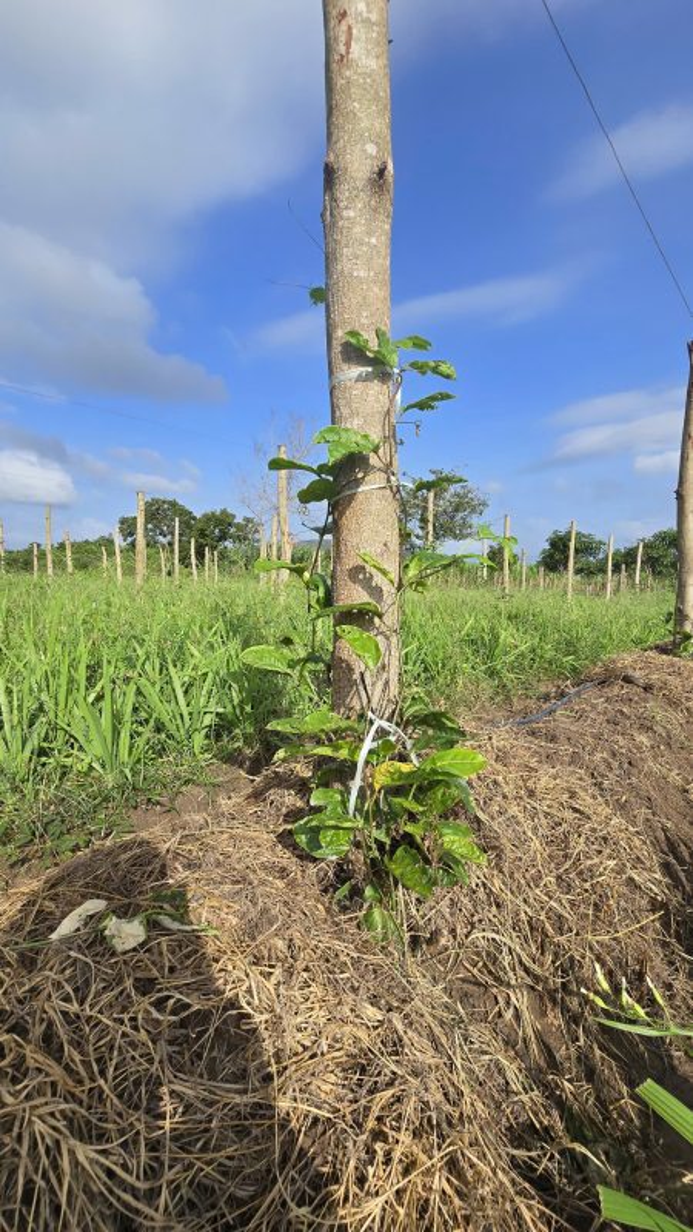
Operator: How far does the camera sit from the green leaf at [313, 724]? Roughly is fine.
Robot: 5 ft
